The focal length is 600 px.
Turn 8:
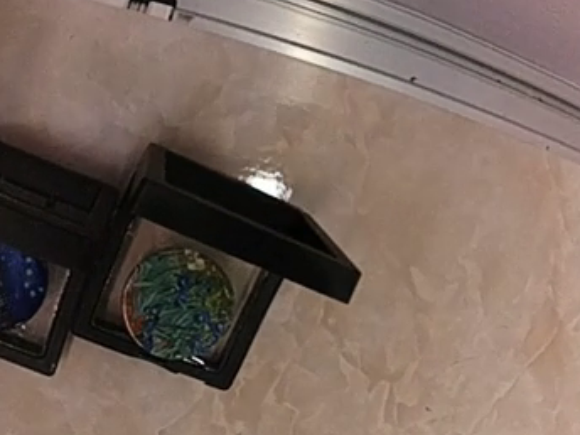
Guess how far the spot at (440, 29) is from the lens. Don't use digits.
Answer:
twenty-nine centimetres
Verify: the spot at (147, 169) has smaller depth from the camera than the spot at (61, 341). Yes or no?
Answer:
yes
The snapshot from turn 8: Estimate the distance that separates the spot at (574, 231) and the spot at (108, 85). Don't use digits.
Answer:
twenty-three centimetres
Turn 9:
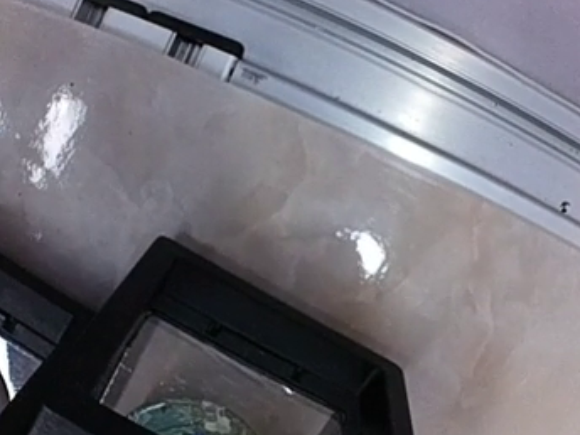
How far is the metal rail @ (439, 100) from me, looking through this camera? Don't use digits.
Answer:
nineteen centimetres
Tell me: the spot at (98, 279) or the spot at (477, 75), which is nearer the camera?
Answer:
the spot at (98, 279)
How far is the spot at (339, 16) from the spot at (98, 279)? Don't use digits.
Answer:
eleven centimetres
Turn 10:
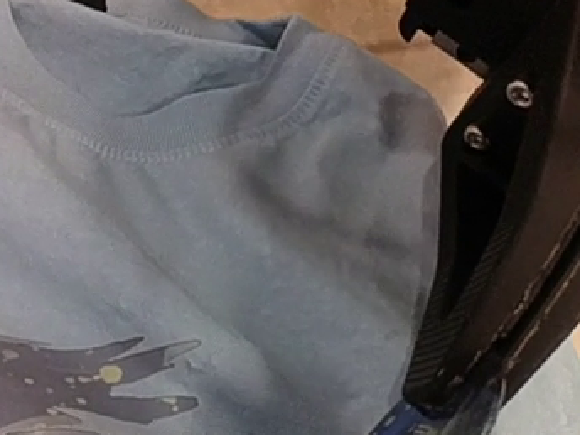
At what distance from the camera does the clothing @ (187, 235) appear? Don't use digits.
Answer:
eighteen centimetres
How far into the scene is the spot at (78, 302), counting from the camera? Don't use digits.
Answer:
sixteen centimetres
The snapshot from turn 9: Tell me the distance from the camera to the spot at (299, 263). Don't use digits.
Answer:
fifteen centimetres
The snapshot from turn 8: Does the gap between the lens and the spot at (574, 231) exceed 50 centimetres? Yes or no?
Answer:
no
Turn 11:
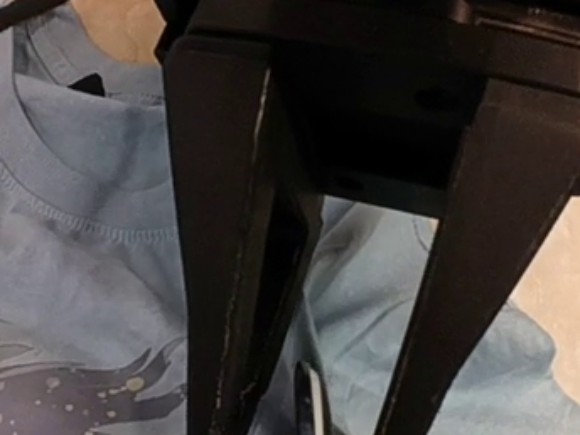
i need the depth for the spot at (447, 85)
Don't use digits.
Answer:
nine centimetres
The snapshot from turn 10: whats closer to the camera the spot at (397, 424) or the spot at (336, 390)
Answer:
the spot at (397, 424)
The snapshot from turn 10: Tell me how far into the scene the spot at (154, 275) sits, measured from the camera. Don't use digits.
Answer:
seventeen centimetres
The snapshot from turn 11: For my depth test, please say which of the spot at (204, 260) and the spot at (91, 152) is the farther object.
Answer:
the spot at (91, 152)
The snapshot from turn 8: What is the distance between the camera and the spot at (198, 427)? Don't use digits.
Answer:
twenty-five centimetres
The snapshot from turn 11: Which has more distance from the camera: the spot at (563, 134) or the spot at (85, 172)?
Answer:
the spot at (85, 172)
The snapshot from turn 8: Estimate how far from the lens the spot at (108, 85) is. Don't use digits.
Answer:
twenty-one centimetres
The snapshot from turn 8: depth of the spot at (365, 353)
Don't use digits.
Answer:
twenty-six centimetres
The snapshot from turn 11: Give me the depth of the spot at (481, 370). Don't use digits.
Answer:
twenty-one centimetres
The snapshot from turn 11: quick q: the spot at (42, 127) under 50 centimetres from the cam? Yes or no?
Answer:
yes
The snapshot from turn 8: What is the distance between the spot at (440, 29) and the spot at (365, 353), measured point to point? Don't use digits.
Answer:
seventeen centimetres
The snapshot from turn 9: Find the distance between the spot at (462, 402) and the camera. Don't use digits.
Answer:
sixteen centimetres
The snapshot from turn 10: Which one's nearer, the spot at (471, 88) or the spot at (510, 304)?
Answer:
the spot at (510, 304)
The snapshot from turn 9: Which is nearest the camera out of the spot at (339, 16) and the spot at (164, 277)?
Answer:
the spot at (164, 277)
